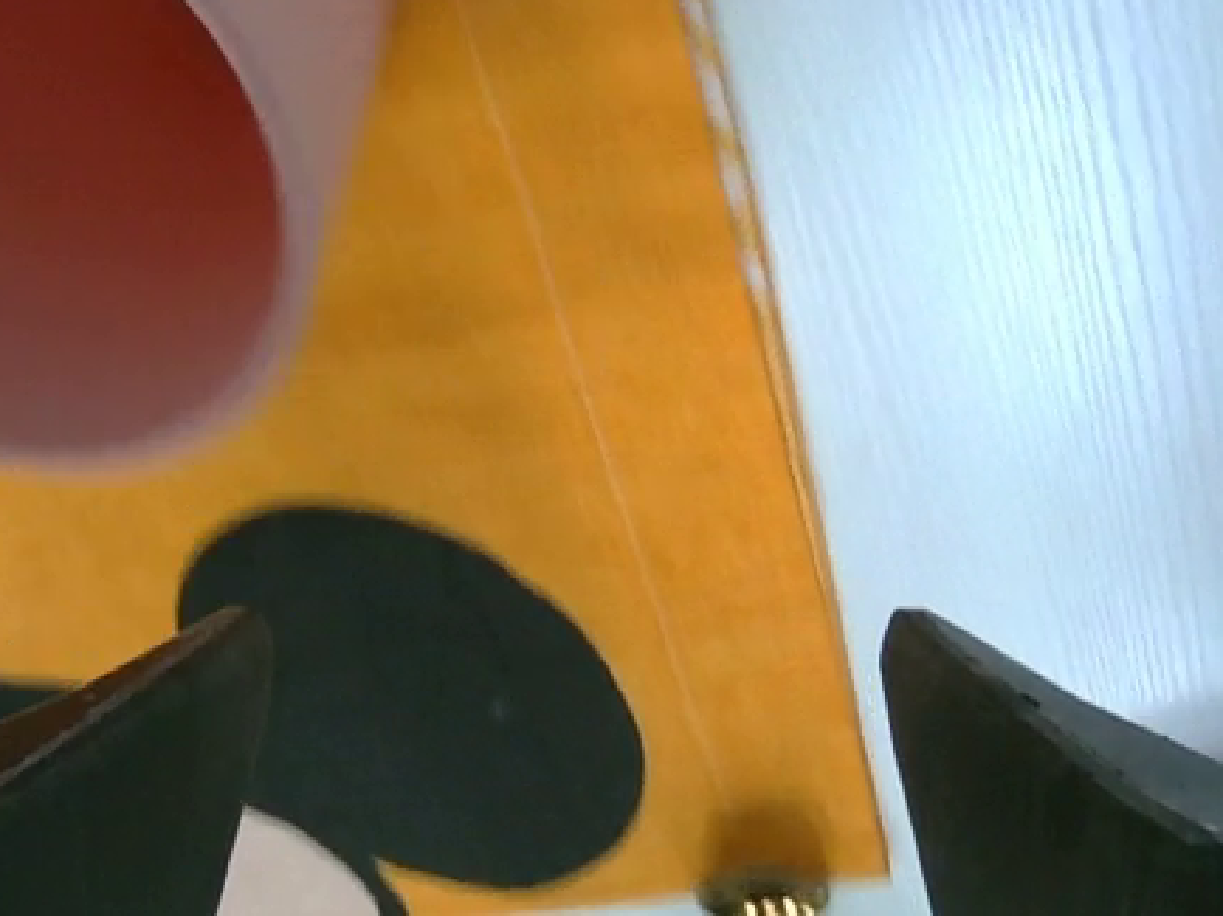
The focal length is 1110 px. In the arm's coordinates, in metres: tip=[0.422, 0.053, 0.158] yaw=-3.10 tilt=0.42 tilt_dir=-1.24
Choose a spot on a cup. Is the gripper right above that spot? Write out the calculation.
Cup: pixel (40, 57)
Spot straight below the gripper: (651, 305)
Error right in the picture ≈ -0.112 m
Error up in the picture ≈ 0.061 m
Picture right, in the arm's axes = (cos(yaw), sin(yaw)) = (cos(-3.10), sin(-3.10)) = (-0.999, -0.042)
Picture up, in the arm's axes = (-sin(yaw), cos(yaw)) = (0.042, -0.999)
Move = error right × picture right + error up × picture up = -0.112 × (-0.999, -0.042) + 0.061 × (0.042, -0.999) = (0.114, -0.056) m
Target = tip + move = (0.422, 0.053) + (0.114, -0.056) = (0.536, -0.003) m
Length of the move = √(0.114² + (-0.056)²) = 0.127 m
Lined up (within 0.02 m)? 0.127 ≥ 0.02, so no
